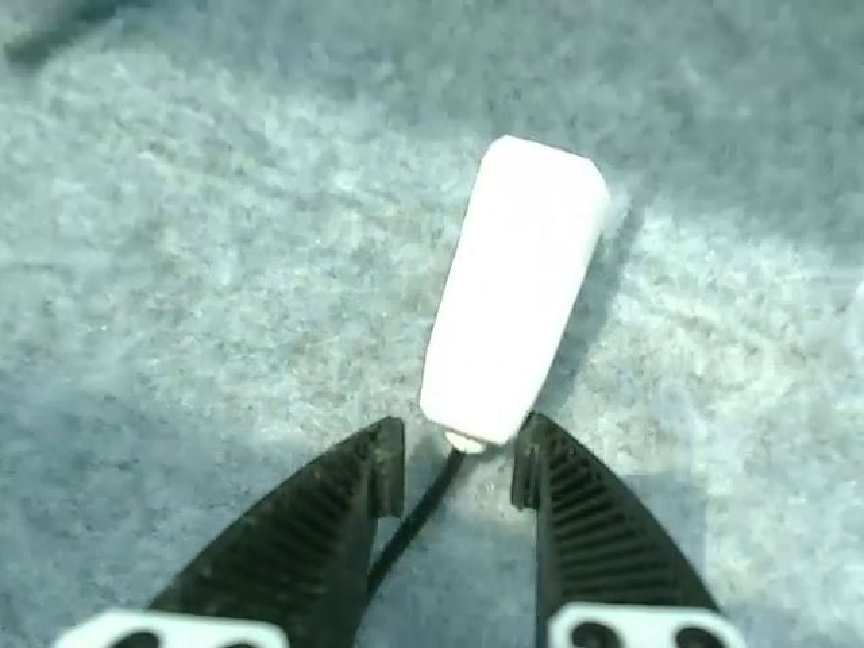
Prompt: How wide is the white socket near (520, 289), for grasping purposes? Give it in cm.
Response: About 2.4 cm

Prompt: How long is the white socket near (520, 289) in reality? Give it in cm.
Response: About 6.4 cm

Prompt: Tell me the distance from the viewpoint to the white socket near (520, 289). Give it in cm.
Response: About 11.0 cm

